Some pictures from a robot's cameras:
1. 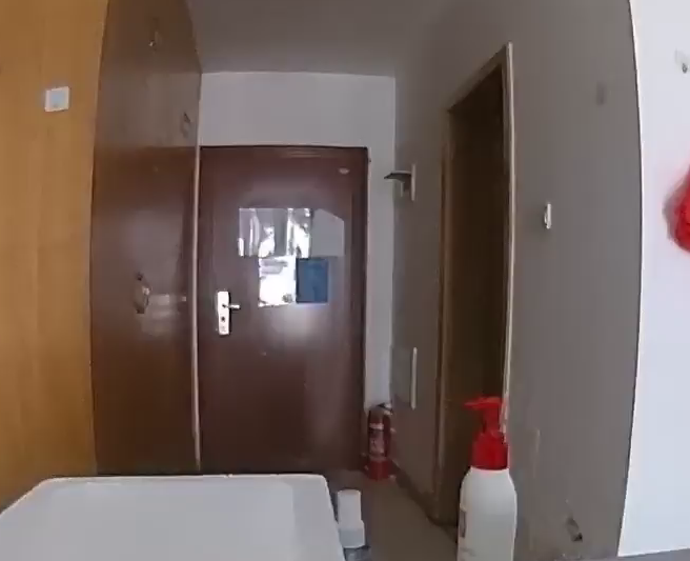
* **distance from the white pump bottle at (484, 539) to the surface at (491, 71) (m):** 2.30
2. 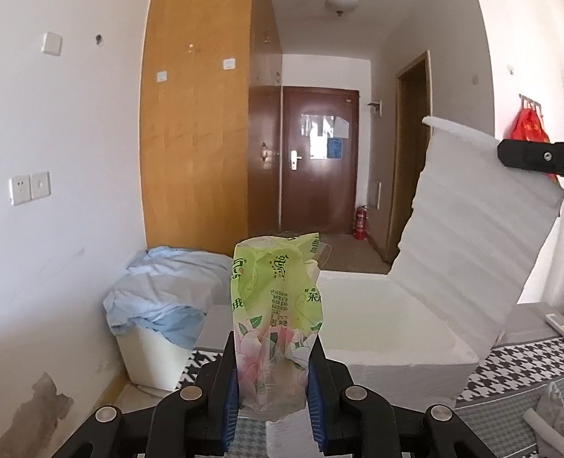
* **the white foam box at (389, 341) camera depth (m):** 0.33
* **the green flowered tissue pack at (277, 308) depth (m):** 0.11
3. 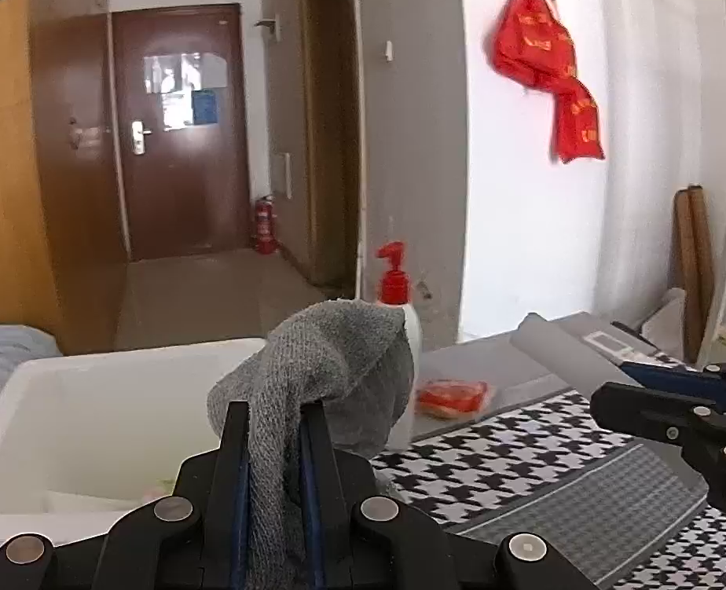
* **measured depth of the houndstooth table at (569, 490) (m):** 0.40
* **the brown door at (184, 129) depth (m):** 3.39
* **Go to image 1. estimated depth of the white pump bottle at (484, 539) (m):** 0.43
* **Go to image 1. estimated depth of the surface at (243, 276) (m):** 3.90
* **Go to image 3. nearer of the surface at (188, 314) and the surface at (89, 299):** surface at (89, 299)
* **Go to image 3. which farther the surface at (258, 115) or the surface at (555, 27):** surface at (258, 115)
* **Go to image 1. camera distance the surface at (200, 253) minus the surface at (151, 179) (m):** 1.60
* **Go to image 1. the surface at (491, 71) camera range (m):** 2.43
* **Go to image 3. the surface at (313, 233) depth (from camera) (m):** 2.97
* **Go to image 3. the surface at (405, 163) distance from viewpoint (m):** 1.82
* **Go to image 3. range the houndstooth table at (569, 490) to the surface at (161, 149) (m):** 3.67
